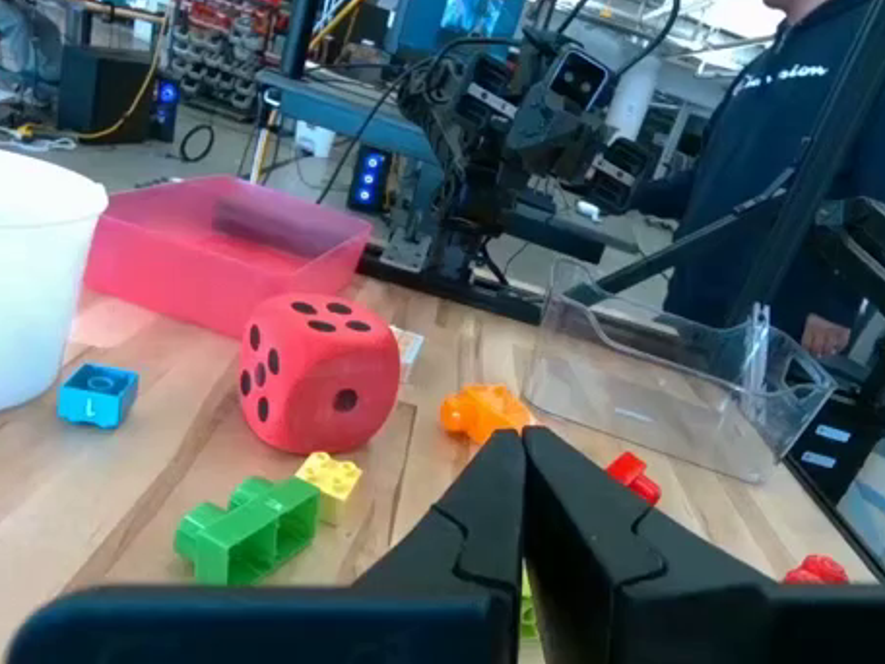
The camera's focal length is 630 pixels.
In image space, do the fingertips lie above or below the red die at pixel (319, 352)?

Below.

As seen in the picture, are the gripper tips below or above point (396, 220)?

Below.

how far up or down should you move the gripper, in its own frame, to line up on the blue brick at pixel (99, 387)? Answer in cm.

9.1 cm down.

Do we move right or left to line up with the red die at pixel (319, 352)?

Left.

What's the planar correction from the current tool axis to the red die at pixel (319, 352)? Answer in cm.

9.6 cm left, 7.5 cm down.

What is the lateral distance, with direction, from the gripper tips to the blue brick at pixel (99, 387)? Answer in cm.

22.0 cm left.

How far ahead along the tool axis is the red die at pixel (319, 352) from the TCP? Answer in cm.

24.5 cm.

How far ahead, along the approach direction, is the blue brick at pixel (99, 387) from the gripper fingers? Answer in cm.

23.0 cm.

